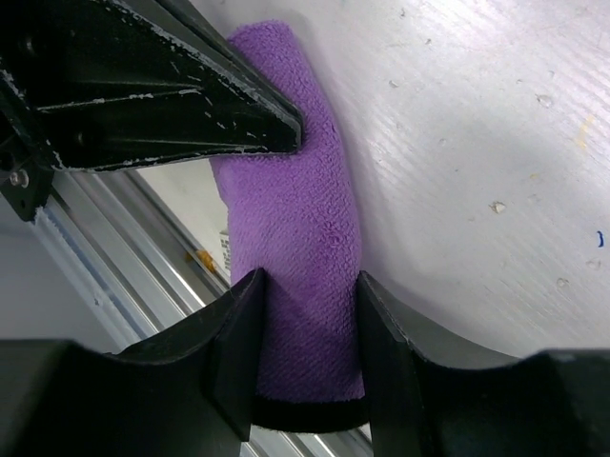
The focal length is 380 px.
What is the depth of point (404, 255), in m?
0.148
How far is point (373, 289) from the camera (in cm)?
11.7
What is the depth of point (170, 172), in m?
0.206
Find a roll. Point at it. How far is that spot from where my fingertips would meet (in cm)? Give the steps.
Where the fingertips would meet: pixel (309, 279), depth ~ 14.9 cm
Roll: pixel (291, 200), depth ~ 13.2 cm
Ahead = object depth - fingertip depth = 13.2 - 14.9 = -1.7 cm
Right of the fingertips ~ -0.6 cm
Down from the fingertips ~ -3.0 cm
Distance = sqrt(ahead**2 + right**2 + down**2) = sqrt((-1.7)**2 + (-0.6)**2 + (-3.0)**2) = 3.5 cm
